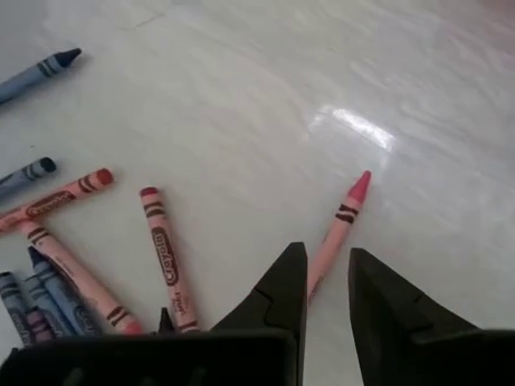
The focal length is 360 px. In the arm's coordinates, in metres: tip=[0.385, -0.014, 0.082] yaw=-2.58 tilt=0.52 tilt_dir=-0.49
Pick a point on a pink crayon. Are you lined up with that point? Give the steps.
Pink crayon: at (321, 263)
Going straight down, the gripper lands at: (350, 252)
Offset right in the image ≈ -0.013 m
Offset up in the image ≈ -0.005 m
Image right, in the arm's axes = (cos(yaw), sin(yaw)) = (cos(-2.58), sin(-2.58)) = (-0.846, -0.533)
Image up, in the arm's axes = (-sin(yaw), cos(yaw)) = (0.533, -0.846)
Move = offset right × image right + offset up × image up = -0.013 × (-0.846, -0.533) + (-0.005) × (0.533, -0.846) = (0.008, 0.011) m
New position = tip + move = (0.385, -0.014) + (0.008, 0.011) = (0.393, -0.003) m
Distance to move = √(0.008² + 0.011²) = 0.014 m
Lined up (within 0.02 m)? 0.014 < 0.02, so yes
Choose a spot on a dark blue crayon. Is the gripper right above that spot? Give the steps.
Dark blue crayon: at (58, 61)
Going straight down, the gripper lands at: (350, 252)
Offset right in the image ≈ -0.154 m
Offset up in the image ≈ 0.102 m
Image right, in the arm's axes = (cos(yaw), sin(yaw)) = (cos(-2.58), sin(-2.58)) = (-0.846, -0.533)
Image up, in the arm's axes = (-sin(yaw), cos(yaw)) = (0.533, -0.846)
Move = offset right × image right + offset up × image up = -0.154 × (-0.846, -0.533) + 0.102 × (0.533, -0.846) = (0.185, -0.004) m
New position = tip + move = (0.385, -0.014) + (0.185, -0.004) = (0.570, -0.018) m
Distance to move = √(0.185² + (-0.004)²) = 0.185 m
Lined up (within 0.02 m)? 0.185 ≥ 0.02, so no
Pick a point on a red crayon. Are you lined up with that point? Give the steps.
Red crayon: at (80, 189)
Going straight down, the gripper lands at: (350, 252)
Offset right in the image ≈ -0.136 m
Offset up in the image ≈ 0.031 m
Image right, in the arm's axes = (cos(yaw), sin(yaw)) = (cos(-2.58), sin(-2.58)) = (-0.846, -0.533)
Image up, in the arm's axes = (-sin(yaw), cos(yaw)) = (0.533, -0.846)
Move = offset right × image right + offset up × image up = -0.136 × (-0.846, -0.533) + 0.031 × (0.533, -0.846) = (0.132, 0.046) m
New position = tip + move = (0.385, -0.014) + (0.132, 0.046) = (0.517, 0.032) m
Distance to move = √(0.132² + 0.046²) = 0.140 m
Lined up (within 0.02 m)? 0.140 ≥ 0.02, so no
